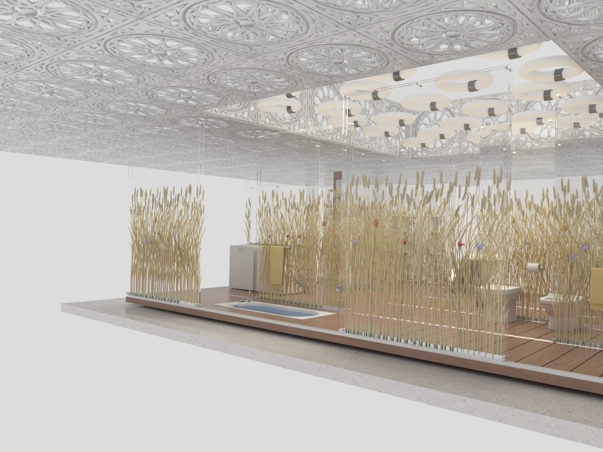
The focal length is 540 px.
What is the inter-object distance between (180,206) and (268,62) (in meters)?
3.07

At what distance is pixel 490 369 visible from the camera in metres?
4.79

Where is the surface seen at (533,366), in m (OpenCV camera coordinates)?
(1.96, 1.19, 4.55)

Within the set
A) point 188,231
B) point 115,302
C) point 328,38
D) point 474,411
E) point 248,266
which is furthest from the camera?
point 248,266

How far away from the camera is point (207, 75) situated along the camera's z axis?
592cm

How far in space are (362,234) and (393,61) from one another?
5.84 ft

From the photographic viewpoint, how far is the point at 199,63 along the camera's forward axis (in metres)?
5.51

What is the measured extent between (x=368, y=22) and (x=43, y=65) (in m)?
3.55

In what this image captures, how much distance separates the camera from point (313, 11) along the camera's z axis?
4.12m

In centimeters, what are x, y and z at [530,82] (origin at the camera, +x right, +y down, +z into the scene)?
(297, -186, 698)

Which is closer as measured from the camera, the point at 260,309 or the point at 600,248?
the point at 600,248

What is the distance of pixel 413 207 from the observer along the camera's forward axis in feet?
17.4

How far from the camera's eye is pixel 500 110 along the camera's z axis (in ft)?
15.6

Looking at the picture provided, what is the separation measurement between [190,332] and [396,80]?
157 inches

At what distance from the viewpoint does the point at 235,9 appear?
13.5 ft

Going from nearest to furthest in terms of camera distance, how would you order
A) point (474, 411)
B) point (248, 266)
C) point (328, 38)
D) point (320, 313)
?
point (474, 411)
point (328, 38)
point (320, 313)
point (248, 266)

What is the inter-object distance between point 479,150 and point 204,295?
541 centimetres

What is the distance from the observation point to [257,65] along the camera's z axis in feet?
18.1

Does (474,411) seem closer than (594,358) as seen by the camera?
Yes

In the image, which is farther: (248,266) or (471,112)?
(248,266)

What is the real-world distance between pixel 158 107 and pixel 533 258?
5463mm

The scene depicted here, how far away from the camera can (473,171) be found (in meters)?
4.91

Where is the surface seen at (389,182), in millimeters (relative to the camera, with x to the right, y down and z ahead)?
(898, -443, 5492)
